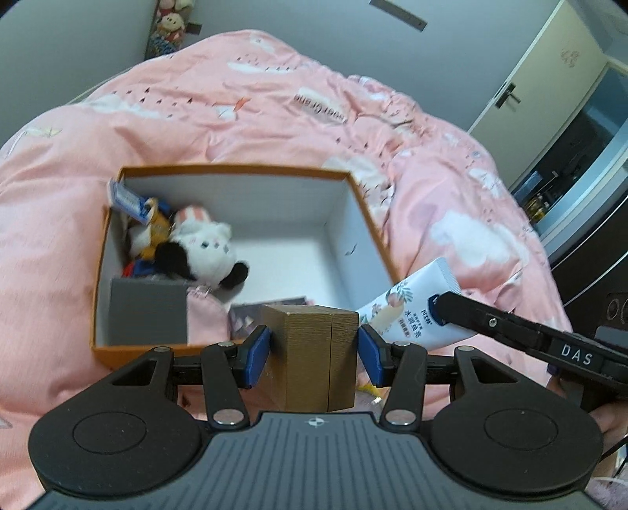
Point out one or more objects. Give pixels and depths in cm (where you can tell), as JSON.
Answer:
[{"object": "dark card", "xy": [249, 318], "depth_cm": 30.1}, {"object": "small gold box", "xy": [314, 353], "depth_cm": 13.5}, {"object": "door", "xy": [550, 79]}, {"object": "orange box", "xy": [236, 169], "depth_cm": 33.7}, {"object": "pink duvet", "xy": [275, 110], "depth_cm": 66.3}, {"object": "grey box", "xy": [147, 314], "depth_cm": 22.2}]

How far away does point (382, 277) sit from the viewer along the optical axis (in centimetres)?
33.4

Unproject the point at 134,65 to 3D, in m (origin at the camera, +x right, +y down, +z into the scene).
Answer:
(-1.336, -1.451, 1.482)

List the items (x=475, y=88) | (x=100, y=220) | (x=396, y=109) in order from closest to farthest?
1. (x=100, y=220)
2. (x=396, y=109)
3. (x=475, y=88)

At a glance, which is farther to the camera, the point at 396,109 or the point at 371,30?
the point at 371,30

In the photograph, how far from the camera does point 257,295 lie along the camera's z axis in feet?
1.219

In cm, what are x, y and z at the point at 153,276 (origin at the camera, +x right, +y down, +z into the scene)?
(-17.8, 1.6, 28.9)

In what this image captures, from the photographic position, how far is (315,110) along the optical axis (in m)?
0.730

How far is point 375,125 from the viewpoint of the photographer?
0.794m

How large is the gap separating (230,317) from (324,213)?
8.92 inches

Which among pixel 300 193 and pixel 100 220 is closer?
pixel 100 220

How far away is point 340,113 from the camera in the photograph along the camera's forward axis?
29.78 inches

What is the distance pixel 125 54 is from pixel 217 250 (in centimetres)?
208.6

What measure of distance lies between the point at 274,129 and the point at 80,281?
0.495m

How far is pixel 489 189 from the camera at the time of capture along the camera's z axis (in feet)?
3.374

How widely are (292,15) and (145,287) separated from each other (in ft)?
7.154

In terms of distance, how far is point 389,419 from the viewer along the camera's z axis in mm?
59

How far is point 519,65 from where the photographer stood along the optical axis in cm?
142.4
